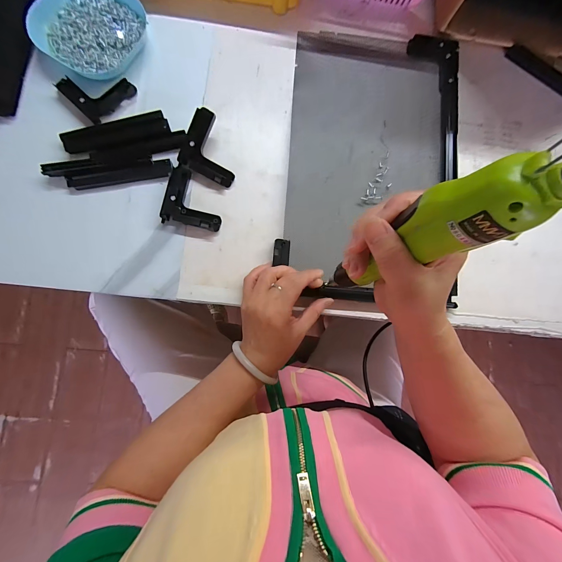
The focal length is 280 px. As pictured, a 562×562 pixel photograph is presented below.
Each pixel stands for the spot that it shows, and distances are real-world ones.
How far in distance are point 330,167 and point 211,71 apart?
0.711 ft

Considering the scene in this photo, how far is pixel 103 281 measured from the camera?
0.35 m

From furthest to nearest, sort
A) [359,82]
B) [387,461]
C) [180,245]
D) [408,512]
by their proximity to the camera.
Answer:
[359,82]
[180,245]
[387,461]
[408,512]

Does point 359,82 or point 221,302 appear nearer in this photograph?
point 221,302

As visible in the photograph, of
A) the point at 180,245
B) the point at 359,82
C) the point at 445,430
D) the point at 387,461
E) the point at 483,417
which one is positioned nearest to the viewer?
the point at 387,461

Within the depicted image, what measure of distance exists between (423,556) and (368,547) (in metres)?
0.04

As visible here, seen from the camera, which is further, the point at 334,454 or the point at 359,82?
the point at 359,82

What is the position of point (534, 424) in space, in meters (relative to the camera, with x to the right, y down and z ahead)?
(1.103, 0.624, 1.196)

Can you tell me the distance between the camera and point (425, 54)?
1.375 ft

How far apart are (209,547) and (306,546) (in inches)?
2.58

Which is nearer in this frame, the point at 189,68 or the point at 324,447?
the point at 324,447

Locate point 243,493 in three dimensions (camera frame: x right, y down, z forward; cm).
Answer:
(-2.8, 15.9, 20.6)

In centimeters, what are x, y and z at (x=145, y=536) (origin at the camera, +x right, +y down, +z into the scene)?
(-9.9, 18.6, 20.1)

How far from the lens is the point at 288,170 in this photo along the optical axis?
0.37m

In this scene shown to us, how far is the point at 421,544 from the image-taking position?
0.601 ft

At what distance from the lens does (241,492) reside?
207 mm

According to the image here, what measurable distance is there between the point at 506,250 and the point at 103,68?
0.62 meters

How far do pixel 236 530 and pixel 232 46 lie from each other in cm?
55.2

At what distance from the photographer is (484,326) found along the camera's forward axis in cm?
39.3

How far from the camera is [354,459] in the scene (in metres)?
0.23

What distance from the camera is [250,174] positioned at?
377mm

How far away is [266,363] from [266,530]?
15.0 centimetres

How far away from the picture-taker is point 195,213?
0.36 meters
